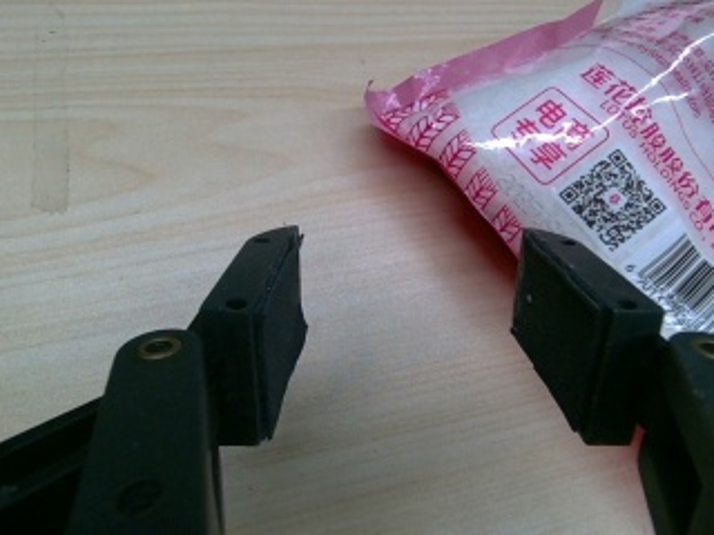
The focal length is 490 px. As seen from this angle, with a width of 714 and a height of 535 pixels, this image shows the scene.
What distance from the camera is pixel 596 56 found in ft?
0.48

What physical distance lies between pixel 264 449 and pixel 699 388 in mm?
95

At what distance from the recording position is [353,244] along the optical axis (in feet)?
0.49

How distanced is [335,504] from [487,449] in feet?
0.14

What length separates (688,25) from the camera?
0.14 m

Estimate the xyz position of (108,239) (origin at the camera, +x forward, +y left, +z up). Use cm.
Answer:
(13.9, 7.0, 0.8)

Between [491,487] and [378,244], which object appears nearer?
[491,487]

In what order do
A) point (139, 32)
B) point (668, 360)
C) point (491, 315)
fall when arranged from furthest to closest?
point (139, 32), point (491, 315), point (668, 360)

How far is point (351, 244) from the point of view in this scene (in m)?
0.15

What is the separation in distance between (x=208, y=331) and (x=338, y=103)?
11.9cm

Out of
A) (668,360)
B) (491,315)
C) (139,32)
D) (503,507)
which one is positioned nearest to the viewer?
(668,360)

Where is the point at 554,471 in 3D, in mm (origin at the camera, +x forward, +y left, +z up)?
(125, -52, -54)

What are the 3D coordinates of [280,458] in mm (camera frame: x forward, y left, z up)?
(120, 19, -47)

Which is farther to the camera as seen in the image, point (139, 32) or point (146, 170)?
point (139, 32)

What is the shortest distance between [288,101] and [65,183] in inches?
2.94

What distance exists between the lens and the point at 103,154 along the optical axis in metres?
0.15

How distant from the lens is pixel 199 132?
16.0 cm

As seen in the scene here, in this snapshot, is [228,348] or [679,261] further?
[679,261]

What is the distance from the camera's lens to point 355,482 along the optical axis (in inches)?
4.70

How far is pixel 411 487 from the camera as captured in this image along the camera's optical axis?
0.12 meters

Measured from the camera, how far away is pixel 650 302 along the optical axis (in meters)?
0.07

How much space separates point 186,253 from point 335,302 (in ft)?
0.15

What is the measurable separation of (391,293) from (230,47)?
11.0cm
